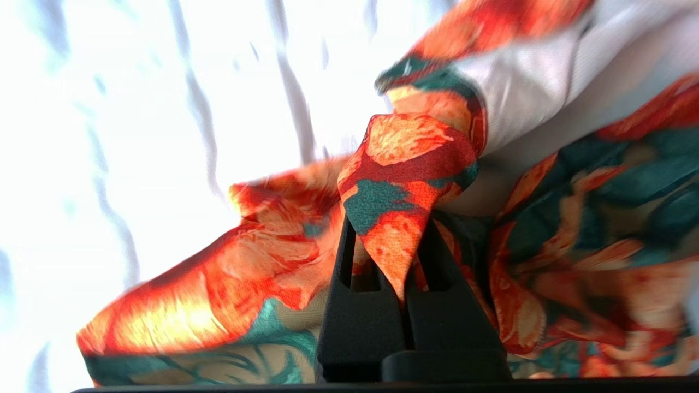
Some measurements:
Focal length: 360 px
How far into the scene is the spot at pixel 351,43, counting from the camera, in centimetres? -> 23.7 cm, roughly.
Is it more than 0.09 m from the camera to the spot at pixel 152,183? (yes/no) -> Yes
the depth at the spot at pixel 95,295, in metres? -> Approximately 0.210 m.
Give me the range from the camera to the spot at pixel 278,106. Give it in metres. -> About 0.232 m.
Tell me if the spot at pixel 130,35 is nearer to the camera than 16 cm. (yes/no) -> No
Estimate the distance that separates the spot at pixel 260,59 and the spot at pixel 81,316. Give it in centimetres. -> That's roughly 19.1 cm.
